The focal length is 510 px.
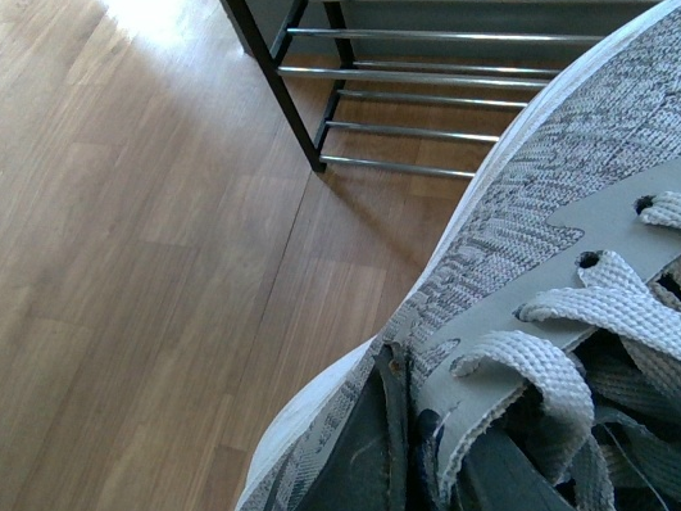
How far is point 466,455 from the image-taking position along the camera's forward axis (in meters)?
0.067

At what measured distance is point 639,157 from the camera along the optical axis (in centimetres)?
9.5

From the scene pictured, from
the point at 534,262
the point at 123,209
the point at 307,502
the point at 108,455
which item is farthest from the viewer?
the point at 123,209

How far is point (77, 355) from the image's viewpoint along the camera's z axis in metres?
0.726

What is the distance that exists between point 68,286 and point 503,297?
32.19 inches

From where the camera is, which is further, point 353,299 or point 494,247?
point 353,299

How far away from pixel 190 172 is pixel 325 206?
0.242 metres

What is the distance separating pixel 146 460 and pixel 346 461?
0.651 m

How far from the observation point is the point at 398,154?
0.719m

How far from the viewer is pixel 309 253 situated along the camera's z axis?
70.3 cm

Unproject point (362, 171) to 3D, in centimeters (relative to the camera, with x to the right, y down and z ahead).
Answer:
(3.3, -12.4, 75.7)

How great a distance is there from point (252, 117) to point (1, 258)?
465mm

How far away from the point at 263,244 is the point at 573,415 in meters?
0.672

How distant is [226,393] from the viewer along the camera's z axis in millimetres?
640

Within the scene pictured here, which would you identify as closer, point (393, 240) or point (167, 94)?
point (393, 240)

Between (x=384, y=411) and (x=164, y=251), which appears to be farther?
(x=164, y=251)

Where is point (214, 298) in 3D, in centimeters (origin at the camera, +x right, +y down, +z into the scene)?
(-17.0, 5.8, 70.4)

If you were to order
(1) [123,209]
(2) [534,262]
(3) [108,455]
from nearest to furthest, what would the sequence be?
(2) [534,262] < (3) [108,455] < (1) [123,209]

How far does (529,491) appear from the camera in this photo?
62 millimetres

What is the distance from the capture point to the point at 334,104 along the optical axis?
73.0cm

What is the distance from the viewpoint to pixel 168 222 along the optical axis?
78.7 cm

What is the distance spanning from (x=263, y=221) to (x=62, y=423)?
14.77 inches

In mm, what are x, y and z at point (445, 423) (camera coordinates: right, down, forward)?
(15, 24, 74)
